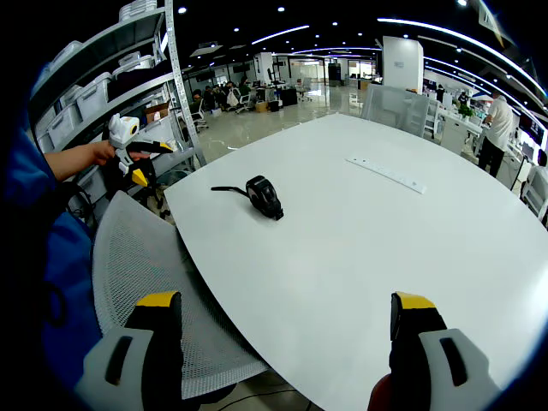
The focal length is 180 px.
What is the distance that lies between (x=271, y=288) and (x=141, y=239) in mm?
271

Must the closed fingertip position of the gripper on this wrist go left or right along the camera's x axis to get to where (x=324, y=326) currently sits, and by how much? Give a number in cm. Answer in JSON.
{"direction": "right", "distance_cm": 6.7}

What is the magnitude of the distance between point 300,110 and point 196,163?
3514 millimetres

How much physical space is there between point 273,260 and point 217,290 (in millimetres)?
126

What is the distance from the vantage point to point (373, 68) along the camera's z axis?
12.575ft

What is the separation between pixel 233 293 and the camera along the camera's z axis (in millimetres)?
305

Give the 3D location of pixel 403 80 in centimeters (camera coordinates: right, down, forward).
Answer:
(324.4, -340.5, 302.7)

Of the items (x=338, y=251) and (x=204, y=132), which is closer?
(x=338, y=251)

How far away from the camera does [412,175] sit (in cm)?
49.7

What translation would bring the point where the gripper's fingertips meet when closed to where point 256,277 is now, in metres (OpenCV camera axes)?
(-0.049, 0.066, 0.200)

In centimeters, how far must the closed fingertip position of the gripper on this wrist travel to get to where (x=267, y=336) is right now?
18.4

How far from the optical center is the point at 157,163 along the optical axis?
1.021m

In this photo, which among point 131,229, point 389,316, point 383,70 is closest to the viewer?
point 389,316

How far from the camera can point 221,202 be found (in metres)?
0.511

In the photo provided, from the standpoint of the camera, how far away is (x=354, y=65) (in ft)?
14.646

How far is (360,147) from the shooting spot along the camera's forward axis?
668 mm

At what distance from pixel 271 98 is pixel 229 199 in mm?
4942

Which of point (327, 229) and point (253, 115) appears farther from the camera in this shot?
point (253, 115)

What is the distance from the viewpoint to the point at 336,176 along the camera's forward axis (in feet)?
1.738

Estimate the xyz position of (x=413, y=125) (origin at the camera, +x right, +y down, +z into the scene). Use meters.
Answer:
(0.791, -0.505, 0.784)

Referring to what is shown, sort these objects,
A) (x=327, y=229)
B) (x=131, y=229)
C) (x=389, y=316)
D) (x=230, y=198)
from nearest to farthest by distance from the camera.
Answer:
(x=389, y=316) < (x=131, y=229) < (x=327, y=229) < (x=230, y=198)

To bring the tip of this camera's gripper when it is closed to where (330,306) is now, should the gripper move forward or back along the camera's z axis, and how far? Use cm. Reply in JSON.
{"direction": "forward", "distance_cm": 14.0}

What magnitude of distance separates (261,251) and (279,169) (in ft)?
1.044

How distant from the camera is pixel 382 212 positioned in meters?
0.401

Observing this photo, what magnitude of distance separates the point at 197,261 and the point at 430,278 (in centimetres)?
50.0

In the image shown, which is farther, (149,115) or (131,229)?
(149,115)

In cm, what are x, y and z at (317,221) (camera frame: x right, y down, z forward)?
(8.4, 2.6, 41.0)
